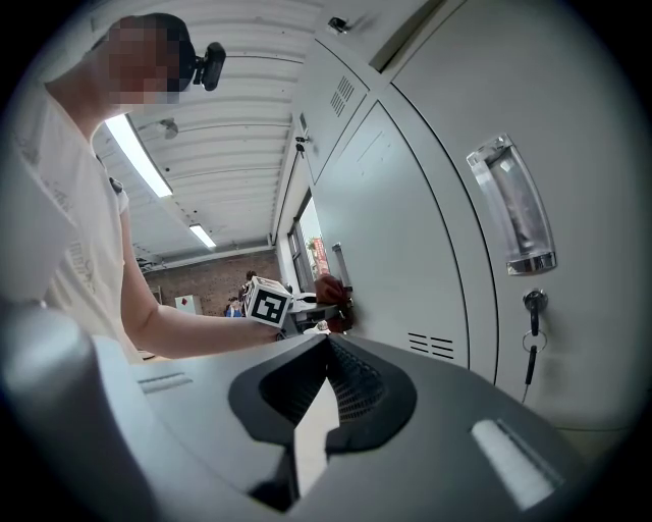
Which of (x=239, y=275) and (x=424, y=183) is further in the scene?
(x=239, y=275)

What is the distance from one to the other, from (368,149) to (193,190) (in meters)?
3.027

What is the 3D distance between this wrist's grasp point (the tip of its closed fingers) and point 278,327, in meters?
0.182

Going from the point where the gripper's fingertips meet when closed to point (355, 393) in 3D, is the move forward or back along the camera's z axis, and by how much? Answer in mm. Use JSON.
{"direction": "back", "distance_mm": 35}

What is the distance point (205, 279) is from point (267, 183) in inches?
160.43

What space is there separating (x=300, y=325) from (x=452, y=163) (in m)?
0.336

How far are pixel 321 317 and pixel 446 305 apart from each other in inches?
8.87

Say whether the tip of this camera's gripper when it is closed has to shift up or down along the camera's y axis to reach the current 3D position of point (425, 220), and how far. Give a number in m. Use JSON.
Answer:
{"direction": "up", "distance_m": 0.093}

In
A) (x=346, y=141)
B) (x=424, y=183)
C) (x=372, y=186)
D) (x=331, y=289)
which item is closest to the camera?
(x=424, y=183)

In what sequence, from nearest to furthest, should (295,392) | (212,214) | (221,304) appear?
(295,392) < (212,214) < (221,304)

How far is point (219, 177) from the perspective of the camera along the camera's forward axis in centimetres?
194.8

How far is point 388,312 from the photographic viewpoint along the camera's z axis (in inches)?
8.50

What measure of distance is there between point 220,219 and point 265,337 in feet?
12.557

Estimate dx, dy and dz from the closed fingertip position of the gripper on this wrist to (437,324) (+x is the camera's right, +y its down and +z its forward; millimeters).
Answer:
(131, 21, 37)

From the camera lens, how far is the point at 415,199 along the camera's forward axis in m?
0.148

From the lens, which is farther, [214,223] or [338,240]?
[214,223]

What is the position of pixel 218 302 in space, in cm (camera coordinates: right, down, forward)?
(-362.9, 143.8, 440.7)

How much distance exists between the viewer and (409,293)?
6.99 inches

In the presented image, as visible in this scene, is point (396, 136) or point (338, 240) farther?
point (338, 240)

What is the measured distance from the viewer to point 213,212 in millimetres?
2732

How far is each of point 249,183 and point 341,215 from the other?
2.755 m

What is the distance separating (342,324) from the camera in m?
0.317

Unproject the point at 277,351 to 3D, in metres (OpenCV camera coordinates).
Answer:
(-0.027, 0.051, 0.075)

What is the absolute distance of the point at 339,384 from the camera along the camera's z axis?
86 mm

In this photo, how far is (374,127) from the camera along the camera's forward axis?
6.66 inches

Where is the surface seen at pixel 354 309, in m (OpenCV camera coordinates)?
(0.056, 0.105, 0.309)

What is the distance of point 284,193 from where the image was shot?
2.698 meters
